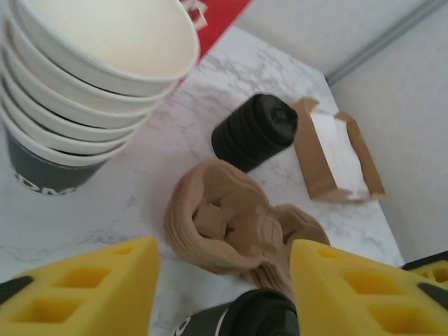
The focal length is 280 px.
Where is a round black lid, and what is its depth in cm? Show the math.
Pixel: (276, 118)
Edge pixels: (254, 96), (293, 136)
Size in the image = sqrt((293 - 254)^2 + (136 - 96)^2) = 56 px
Physical size: about 7.6 cm
Distance from the camera = focal length * physical size / size in the image = 280 * 7.6 / 56 = 38.0 cm
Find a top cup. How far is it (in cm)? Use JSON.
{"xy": [129, 48], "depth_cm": 17.7}
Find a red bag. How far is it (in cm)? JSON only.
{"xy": [212, 17], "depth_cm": 30.6}
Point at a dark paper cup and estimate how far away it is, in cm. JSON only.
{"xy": [262, 311], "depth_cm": 19.2}
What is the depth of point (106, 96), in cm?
12.5
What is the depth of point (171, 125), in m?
0.379
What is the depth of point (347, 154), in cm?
63.0
